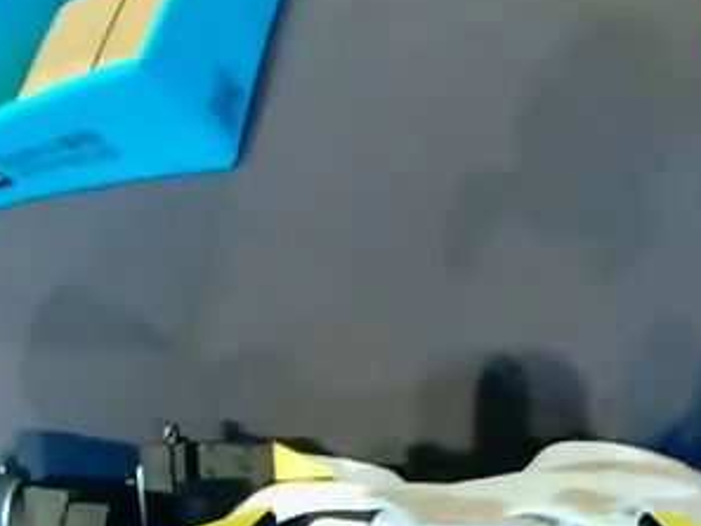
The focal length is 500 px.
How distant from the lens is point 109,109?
29.3 cm

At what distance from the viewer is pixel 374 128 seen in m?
0.360

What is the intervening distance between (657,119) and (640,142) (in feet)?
0.094

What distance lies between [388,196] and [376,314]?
82 millimetres

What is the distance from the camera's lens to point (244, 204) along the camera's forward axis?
36.9cm

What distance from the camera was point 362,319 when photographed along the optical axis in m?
0.323

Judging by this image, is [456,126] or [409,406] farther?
[456,126]

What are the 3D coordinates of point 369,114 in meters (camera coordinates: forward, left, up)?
(0.365, -0.011, 0.112)

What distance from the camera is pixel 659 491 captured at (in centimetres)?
19.7

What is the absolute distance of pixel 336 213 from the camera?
1.142 feet

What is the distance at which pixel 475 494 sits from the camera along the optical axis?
20.2 cm

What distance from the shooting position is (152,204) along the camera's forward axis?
15.51 inches

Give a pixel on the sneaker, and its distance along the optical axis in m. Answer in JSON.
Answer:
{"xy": [546, 517], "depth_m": 0.181}

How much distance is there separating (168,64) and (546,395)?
12.29 inches

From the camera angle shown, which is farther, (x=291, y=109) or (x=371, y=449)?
(x=291, y=109)

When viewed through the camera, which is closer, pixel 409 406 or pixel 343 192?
pixel 409 406

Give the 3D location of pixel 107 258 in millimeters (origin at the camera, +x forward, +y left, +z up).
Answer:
(393, 211, 11)

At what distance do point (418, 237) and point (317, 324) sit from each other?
0.089m
